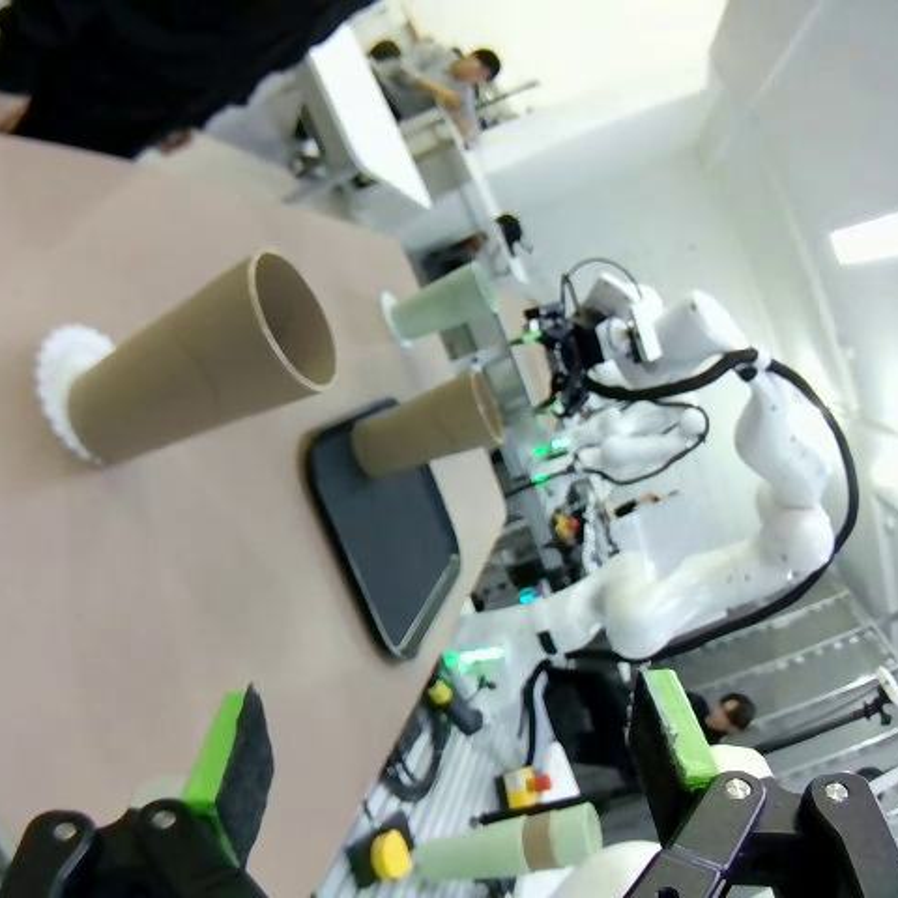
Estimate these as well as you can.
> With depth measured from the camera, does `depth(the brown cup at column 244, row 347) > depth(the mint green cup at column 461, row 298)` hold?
no
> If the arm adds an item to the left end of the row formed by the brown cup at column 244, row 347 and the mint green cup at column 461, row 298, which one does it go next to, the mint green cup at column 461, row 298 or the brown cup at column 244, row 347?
the brown cup
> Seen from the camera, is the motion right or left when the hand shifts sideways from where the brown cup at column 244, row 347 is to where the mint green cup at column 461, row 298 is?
right
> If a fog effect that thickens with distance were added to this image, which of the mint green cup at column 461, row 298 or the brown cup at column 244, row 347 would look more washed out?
the mint green cup
